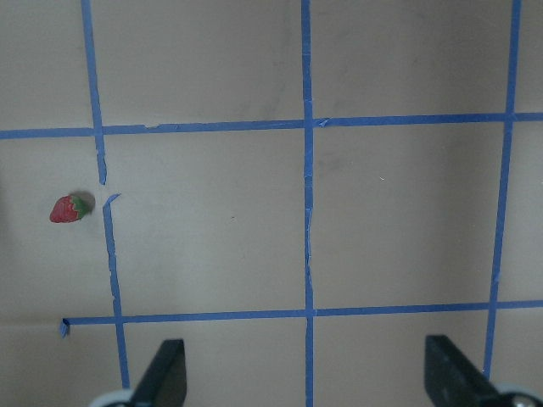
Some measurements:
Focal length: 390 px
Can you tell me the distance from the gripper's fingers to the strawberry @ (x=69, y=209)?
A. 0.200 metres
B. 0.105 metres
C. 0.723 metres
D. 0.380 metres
D
